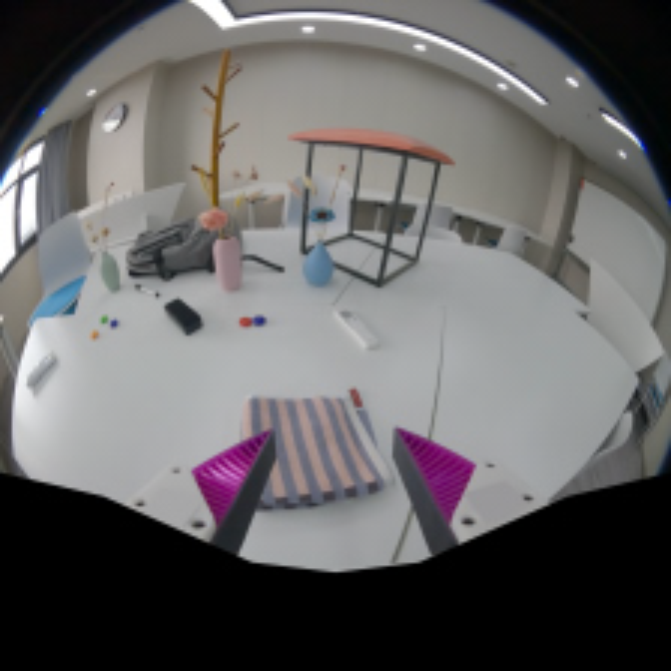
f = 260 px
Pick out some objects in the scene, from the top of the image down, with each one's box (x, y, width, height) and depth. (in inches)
- gray backpack: [126, 219, 93, 63], 27.7 in
- pink vase: [213, 237, 30, 54], 24.8 in
- blue vase: [303, 243, 30, 45], 28.1 in
- black smartphone: [165, 300, 39, 36], 21.4 in
- white remote control: [333, 309, 44, 41], 24.3 in
- striped cloth: [243, 398, 149, 111], 14.4 in

